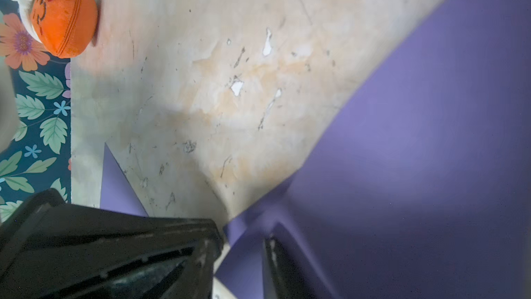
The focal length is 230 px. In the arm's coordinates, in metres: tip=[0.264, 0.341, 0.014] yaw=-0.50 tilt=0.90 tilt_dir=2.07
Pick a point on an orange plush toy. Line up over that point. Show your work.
Orange plush toy: at (57, 3)
Spot straight below the gripper: (243, 245)
Error right in the image: about -0.225 m
Error up in the image: about 0.153 m
Image right, in the arm's axes = (cos(yaw), sin(yaw)) = (cos(-0.50), sin(-0.50)) = (0.878, -0.479)
Image up, in the arm's axes = (-sin(yaw), cos(yaw)) = (0.479, 0.878)
Move = error right * image right + error up * image up = -0.225 * (0.878, -0.479) + 0.153 * (0.479, 0.878) = (-0.124, 0.242) m
Target = tip + move = (0.264, 0.341) + (-0.124, 0.242) = (0.140, 0.583) m
Distance to move = sqrt((-0.124)^2 + 0.242^2) = 0.272 m
Lined up to begin with (within 0.02 m)? 0.272 >= 0.02, so no
